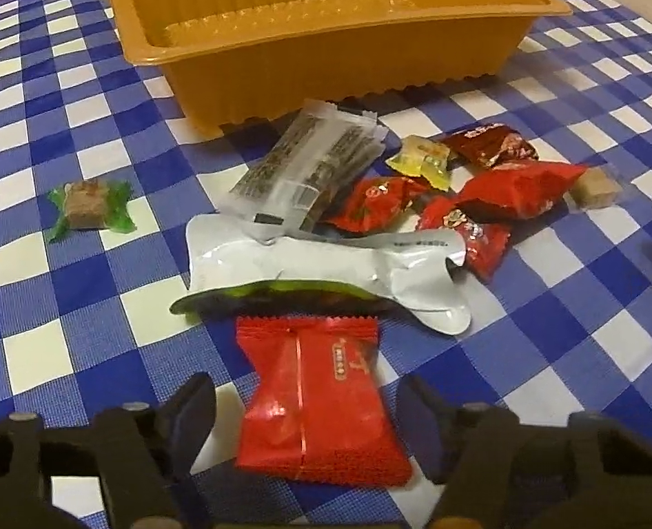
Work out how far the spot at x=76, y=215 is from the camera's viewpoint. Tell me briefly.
8.5 in from the camera.

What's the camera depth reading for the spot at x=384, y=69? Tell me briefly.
I'd estimate 11.1 in.

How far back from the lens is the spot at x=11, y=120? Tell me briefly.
Its depth is about 11.1 in.

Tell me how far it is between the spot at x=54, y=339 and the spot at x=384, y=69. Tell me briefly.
Somewhere around 8.9 in.

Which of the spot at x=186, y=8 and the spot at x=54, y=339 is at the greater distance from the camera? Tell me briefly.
The spot at x=186, y=8 is the farther one.

